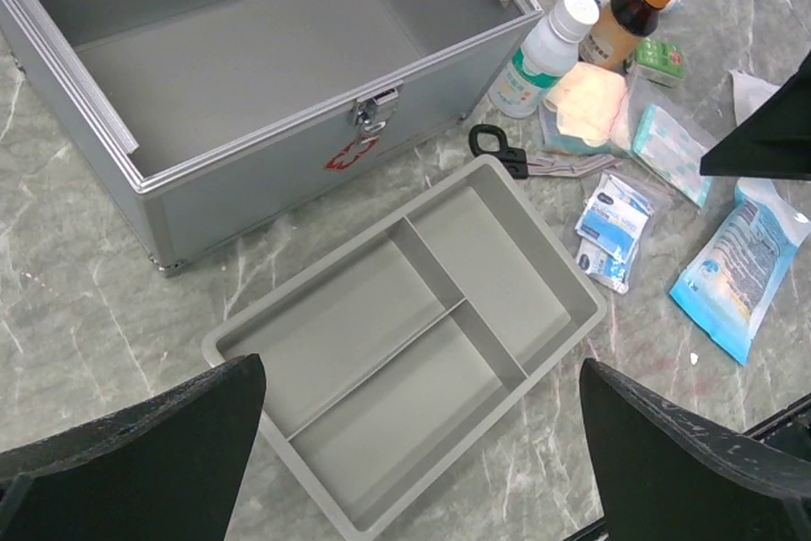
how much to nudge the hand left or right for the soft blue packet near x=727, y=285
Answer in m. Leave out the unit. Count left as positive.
-0.251
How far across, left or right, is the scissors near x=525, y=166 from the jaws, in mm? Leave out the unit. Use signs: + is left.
-70
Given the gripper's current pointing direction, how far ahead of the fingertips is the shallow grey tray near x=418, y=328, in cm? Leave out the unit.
14.7
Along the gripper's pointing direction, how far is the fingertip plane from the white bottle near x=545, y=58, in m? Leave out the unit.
0.308
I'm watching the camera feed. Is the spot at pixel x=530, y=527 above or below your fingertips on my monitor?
below
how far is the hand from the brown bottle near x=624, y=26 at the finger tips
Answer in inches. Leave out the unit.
16.2
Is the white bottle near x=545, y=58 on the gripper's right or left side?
right
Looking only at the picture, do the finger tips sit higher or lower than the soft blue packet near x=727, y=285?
lower
